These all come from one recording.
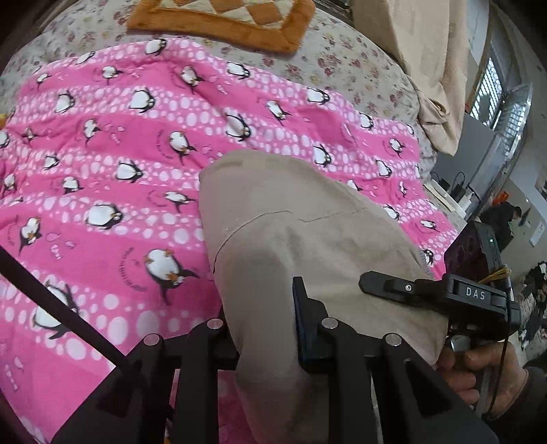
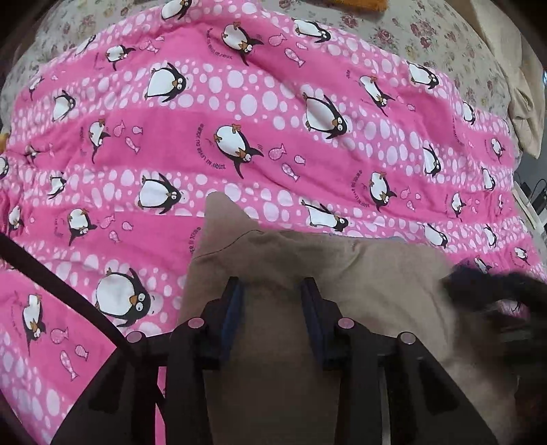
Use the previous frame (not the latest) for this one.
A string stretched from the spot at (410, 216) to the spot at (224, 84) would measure 52 cm.
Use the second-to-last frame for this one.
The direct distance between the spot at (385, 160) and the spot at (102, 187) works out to 61 cm.
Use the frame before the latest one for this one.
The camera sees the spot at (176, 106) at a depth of 29 cm.
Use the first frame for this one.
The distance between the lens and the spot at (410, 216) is 46 cm.
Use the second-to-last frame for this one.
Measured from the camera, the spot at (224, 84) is 29 cm away.
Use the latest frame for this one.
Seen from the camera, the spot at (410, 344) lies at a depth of 6 cm.
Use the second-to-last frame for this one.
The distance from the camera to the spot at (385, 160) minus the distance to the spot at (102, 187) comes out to 25 cm.
